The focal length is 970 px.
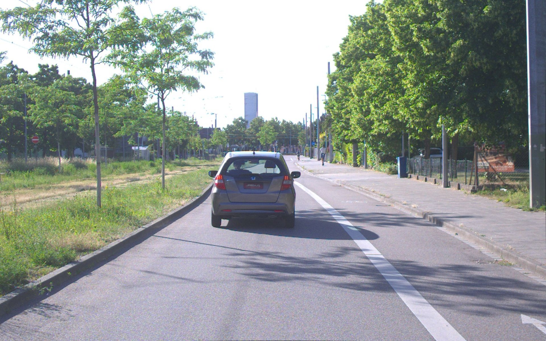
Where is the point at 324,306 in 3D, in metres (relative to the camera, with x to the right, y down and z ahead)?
(0.55, 1.43, 10.10)

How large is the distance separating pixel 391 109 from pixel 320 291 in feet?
91.8

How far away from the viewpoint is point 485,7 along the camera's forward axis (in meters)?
29.3

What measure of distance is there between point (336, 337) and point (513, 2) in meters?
22.1

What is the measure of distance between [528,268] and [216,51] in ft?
56.6

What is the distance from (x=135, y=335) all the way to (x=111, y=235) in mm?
7646

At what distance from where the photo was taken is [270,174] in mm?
18348

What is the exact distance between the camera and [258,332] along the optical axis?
849 centimetres

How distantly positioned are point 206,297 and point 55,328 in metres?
2.27

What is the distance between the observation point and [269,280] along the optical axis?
1195 centimetres

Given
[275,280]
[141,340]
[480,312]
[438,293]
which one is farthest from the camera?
[275,280]

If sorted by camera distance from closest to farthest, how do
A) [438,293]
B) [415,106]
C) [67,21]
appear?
[438,293] → [67,21] → [415,106]

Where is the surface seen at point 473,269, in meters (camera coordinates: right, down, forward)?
(2.80, 1.41, 13.50)

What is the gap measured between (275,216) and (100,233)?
416 cm

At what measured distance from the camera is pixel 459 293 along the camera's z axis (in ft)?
36.4

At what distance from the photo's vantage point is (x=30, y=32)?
1891cm

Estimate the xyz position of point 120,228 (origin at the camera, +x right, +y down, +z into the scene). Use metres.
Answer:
(-2.54, 1.03, 16.40)

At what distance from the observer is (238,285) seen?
446 inches

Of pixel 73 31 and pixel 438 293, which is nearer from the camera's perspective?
pixel 438 293

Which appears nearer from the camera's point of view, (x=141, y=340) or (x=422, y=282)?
(x=141, y=340)

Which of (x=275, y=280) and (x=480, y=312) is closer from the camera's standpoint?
(x=480, y=312)

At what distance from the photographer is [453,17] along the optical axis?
28.4m

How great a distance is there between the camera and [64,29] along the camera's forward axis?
18.6m
